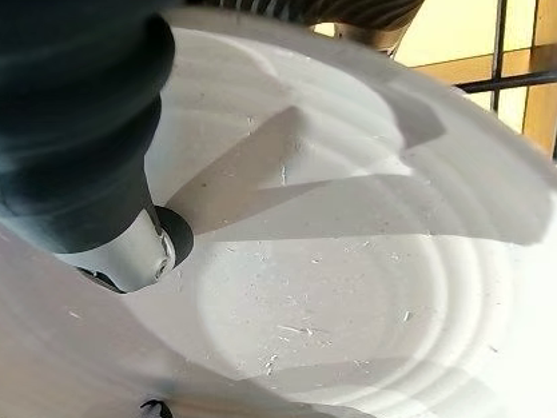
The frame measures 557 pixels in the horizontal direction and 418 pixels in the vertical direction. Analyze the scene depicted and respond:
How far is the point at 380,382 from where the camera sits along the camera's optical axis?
0.487ft

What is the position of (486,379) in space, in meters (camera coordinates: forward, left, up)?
(0.119, -0.056, -0.047)

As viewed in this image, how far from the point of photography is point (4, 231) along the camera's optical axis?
0.375 ft

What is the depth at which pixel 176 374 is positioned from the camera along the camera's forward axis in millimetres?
166

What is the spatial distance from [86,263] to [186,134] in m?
0.04

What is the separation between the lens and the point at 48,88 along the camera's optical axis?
0.150 feet

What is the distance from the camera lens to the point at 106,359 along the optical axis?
157 mm

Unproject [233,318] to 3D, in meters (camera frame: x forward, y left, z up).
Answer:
(0.146, 0.016, -0.039)

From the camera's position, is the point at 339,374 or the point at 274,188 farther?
the point at 339,374

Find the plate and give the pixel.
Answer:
[345,282]

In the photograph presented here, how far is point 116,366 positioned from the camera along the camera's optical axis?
0.523 feet

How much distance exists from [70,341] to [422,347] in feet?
0.41

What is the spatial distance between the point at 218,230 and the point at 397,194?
2.05 inches

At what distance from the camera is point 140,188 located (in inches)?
3.00

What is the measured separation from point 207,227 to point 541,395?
9.3cm

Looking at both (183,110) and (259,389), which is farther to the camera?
(259,389)

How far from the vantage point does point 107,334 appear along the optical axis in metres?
0.15

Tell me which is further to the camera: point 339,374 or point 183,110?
point 339,374
